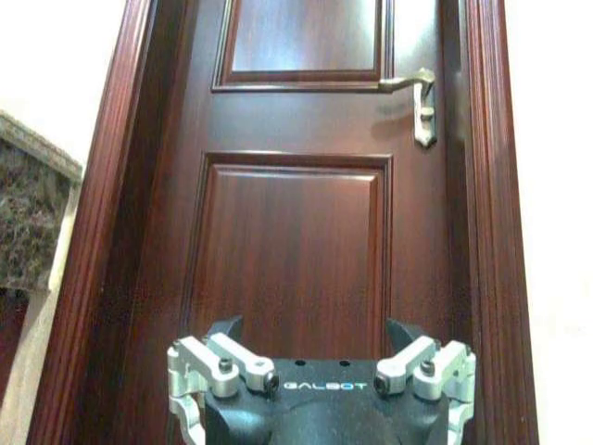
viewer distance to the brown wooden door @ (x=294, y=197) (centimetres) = 68.1
